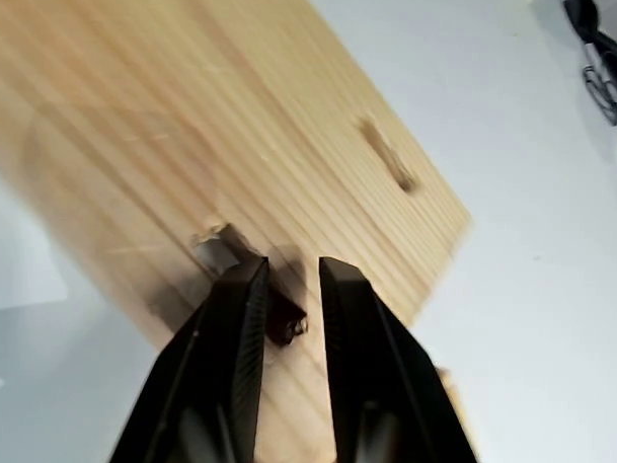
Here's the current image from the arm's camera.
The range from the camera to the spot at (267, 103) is 12.3 centimeters.
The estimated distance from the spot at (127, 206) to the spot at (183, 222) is 1.7 centimeters.
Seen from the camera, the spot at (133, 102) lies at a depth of 10.0 centimeters.
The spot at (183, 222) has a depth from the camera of 9.4 centimeters.
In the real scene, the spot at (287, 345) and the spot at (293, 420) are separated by 2.3 centimeters, point to point.
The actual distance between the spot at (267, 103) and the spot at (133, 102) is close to 4.7 centimeters.
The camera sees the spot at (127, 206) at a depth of 9.2 centimeters.
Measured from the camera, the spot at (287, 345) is 10.5 centimeters away.
